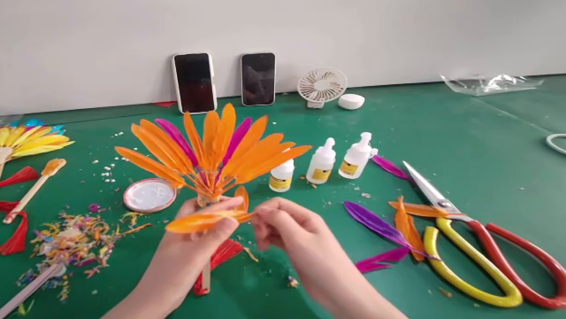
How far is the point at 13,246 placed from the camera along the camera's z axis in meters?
0.299

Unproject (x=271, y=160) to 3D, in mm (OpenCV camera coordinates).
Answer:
(-12, 1, 294)

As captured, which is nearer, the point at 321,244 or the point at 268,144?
the point at 321,244

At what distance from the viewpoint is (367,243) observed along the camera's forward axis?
0.381m

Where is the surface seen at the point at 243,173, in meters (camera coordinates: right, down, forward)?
(-0.040, 0.018, 0.288)

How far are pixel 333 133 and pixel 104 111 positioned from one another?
52.1cm

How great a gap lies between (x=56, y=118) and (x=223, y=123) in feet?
1.748

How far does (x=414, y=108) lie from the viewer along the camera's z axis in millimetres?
706

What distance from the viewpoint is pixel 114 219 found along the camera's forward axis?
35.3cm

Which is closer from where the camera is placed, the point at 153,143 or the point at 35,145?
the point at 153,143

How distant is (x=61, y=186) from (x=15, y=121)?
33.0 centimetres

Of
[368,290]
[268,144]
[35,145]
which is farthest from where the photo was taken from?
[35,145]

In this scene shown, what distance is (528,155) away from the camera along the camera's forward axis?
581 millimetres

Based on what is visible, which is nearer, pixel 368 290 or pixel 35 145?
pixel 368 290

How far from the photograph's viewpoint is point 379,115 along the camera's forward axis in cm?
66.5

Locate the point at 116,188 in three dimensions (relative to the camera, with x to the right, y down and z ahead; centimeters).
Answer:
(-25.3, 6.2, 39.8)

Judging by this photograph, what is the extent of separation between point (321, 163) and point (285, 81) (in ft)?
1.288

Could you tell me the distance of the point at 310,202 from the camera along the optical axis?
0.426 meters

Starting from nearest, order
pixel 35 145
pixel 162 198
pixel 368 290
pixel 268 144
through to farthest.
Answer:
pixel 368 290
pixel 268 144
pixel 162 198
pixel 35 145

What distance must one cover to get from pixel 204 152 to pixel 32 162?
396mm

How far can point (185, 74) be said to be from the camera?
29.82 inches

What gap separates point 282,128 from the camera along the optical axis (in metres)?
0.583

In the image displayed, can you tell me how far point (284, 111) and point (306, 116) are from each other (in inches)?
2.08
